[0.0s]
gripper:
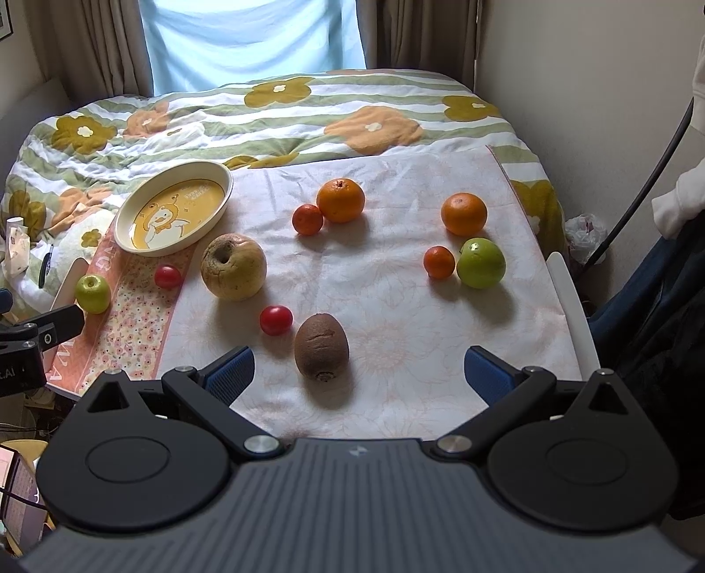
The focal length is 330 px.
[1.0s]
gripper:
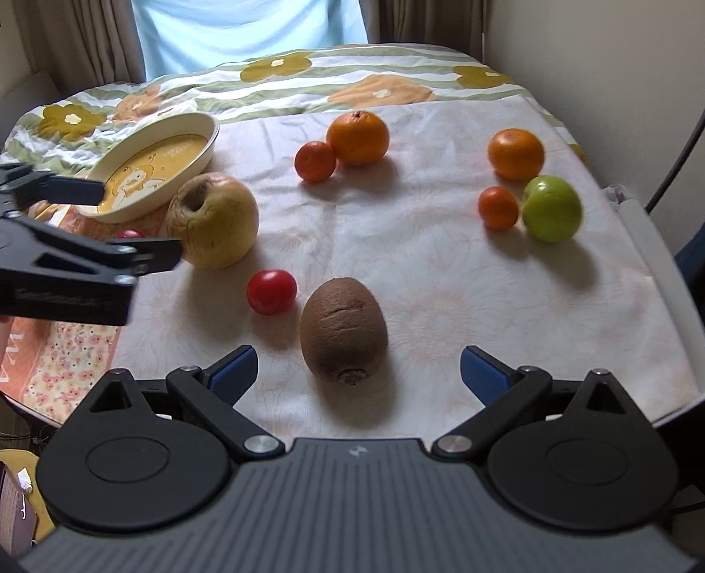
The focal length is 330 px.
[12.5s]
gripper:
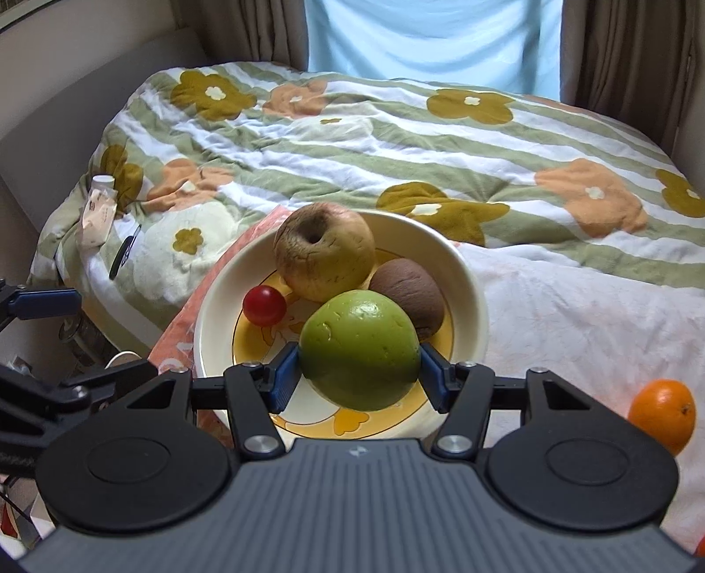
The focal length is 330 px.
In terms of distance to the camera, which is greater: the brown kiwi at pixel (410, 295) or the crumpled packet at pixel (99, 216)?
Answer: the crumpled packet
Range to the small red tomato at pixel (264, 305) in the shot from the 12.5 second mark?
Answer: around 9 inches
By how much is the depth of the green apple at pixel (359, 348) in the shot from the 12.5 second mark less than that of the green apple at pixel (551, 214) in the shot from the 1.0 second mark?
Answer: 4 inches
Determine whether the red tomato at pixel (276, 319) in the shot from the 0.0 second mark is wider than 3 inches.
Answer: nope
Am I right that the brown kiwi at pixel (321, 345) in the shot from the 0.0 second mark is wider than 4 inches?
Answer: nope
